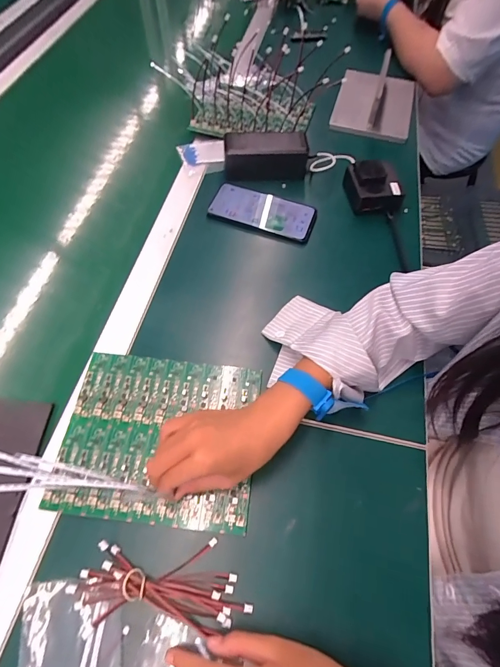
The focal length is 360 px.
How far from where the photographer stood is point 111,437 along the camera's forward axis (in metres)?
0.373

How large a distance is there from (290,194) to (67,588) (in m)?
0.555

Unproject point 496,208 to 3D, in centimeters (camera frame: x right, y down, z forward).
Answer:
(63.5, -32.2, 92.1)

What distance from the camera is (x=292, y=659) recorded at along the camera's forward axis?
10.69 inches

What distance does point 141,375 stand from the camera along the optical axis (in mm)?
404

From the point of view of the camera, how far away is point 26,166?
74.25 inches

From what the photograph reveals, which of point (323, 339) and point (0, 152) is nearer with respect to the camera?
point (323, 339)

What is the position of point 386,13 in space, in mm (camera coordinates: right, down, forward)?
(291, -685, 765)

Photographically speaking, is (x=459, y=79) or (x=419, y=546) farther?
(x=459, y=79)

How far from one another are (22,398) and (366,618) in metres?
0.400

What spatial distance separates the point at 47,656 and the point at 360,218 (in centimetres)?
60.0

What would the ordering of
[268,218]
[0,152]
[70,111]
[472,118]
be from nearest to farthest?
[268,218] < [472,118] < [70,111] < [0,152]

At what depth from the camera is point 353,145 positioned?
640 millimetres

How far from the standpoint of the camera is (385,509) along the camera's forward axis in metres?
0.353

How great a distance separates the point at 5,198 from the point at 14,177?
0.540ft

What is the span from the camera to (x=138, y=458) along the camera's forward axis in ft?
1.192

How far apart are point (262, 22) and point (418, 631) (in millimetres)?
1115

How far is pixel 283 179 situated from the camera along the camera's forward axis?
1.874ft

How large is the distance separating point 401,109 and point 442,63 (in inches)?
3.98

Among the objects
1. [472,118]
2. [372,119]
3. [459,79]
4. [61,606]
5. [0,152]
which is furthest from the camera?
[0,152]

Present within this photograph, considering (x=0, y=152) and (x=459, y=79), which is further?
(x=0, y=152)

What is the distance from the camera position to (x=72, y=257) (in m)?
0.484

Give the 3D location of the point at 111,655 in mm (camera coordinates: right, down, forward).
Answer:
(-113, 263, 292)
